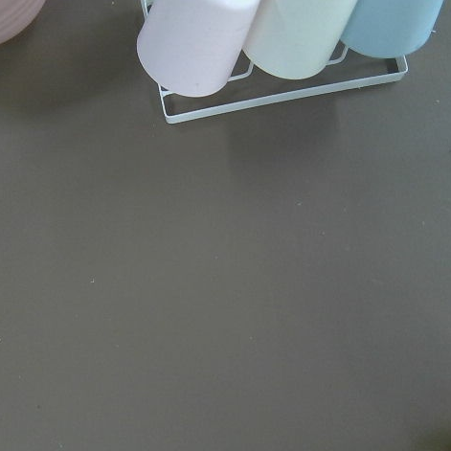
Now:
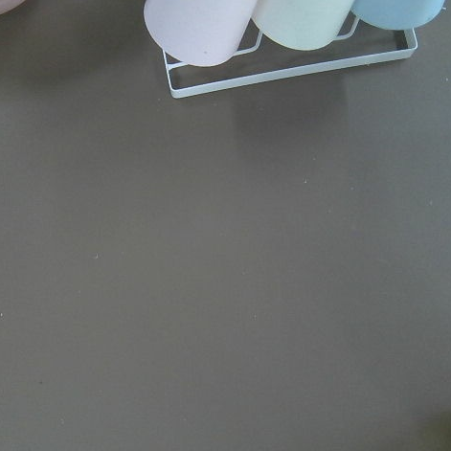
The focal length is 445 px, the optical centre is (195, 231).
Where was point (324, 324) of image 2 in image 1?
[320, 346]
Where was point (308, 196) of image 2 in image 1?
[303, 219]
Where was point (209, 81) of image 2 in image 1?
[202, 107]
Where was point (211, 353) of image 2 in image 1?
[208, 377]
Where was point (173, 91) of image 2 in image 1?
[168, 117]
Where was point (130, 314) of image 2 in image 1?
[128, 339]
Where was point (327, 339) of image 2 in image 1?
[324, 361]
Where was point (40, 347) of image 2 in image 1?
[40, 372]
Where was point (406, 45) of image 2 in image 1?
[397, 68]
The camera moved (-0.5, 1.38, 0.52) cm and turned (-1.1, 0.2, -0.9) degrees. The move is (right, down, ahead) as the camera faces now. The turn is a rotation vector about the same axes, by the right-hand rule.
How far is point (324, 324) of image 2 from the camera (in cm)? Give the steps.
In image 1: (320, 346)
Lens distortion: small
Without the rotation = (320, 346) rotated by (1.1, -0.2, 0.9) degrees = (316, 339)
Disparity in y = 339 - 324 = 15 px
Pixels from centre = 339 - 231 = 108 px
Depth = (focal length × move down - pixels from centre × move ahead) / disparity = (445 × 1.38 - 108 × 0.52) / 15 = (614.1 - 56.16) / 15 = 557.94 / 15 = 37.2 cm
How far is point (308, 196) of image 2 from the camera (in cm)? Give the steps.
In image 1: (303, 219)
Lens distortion: small
Without the rotation = (303, 219) rotated by (1.1, -0.2, 0.9) degrees = (302, 212)
Disparity in y = 212 - 196 = 16 px
Pixels from centre = 212 - 231 = -19 px
Depth = (focal length × move down - pixels from centre × move ahead) / disparity = (445 × 1.38 - (-19) × 0.52) / 16 = (614.1 - (-9.88)) / 16 = 623.98 / 16 = 39.0 cm
